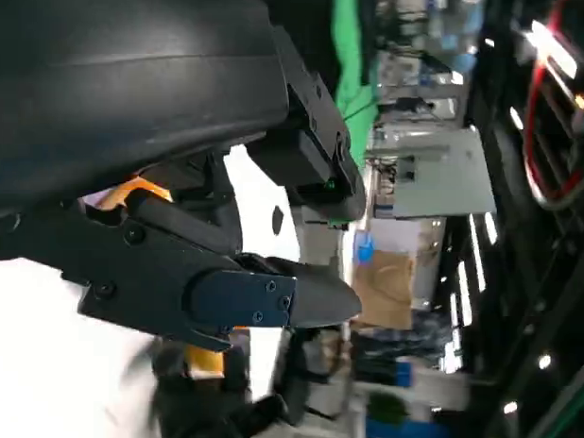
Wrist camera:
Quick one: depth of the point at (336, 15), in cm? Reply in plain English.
The camera sees the point at (336, 15) at a depth of 69 cm.
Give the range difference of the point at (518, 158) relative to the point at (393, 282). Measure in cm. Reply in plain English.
Along the optical axis, the point at (518, 158) is offset behind the point at (393, 282) by 224 cm.
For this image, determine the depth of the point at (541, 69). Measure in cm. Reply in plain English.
The point at (541, 69) is at a depth of 313 cm.
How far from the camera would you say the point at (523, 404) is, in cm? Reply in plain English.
The point at (523, 404) has a depth from the camera of 332 cm.
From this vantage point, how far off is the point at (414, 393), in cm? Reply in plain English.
The scene depth at the point at (414, 393) is 418 cm.
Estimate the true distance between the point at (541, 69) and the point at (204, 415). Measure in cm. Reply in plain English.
Straight-line distance, the point at (541, 69) to the point at (204, 415): 386 cm.
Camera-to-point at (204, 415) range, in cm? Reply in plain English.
The point at (204, 415) is at a depth of 32 cm.
